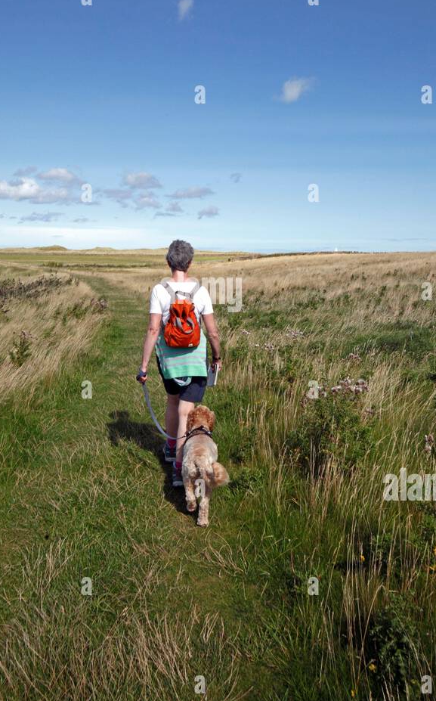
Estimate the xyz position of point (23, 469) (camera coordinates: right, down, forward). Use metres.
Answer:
(-2.26, 1.38, 5.59)

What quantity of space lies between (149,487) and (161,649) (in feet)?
7.55

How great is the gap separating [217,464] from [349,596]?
1.72 metres

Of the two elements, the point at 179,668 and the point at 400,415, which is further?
the point at 400,415

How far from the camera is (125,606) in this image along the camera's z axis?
3.42 meters

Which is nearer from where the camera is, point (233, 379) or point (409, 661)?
point (409, 661)

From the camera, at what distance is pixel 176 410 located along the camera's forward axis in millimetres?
5471

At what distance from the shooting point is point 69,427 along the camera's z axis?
701 centimetres

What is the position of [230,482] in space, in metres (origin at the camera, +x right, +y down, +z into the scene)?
(0.13, 1.36, 5.08)

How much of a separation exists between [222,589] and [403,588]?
1.26 metres

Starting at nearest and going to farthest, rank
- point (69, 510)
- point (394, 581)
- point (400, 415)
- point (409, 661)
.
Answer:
point (409, 661)
point (394, 581)
point (69, 510)
point (400, 415)

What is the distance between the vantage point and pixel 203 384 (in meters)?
5.27

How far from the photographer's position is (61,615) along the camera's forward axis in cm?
329

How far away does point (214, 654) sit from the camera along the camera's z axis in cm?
307

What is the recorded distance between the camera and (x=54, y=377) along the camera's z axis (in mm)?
8720

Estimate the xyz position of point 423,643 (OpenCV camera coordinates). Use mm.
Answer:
(1147, 1639, 2834)

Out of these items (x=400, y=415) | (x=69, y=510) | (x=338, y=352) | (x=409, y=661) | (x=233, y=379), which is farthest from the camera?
(x=338, y=352)

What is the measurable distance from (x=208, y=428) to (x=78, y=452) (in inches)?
80.2

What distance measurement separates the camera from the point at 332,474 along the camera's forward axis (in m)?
4.64

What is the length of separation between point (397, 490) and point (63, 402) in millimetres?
5580

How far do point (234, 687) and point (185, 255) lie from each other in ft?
11.6

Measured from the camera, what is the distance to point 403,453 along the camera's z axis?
5083 mm

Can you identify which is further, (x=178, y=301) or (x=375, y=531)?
(x=178, y=301)
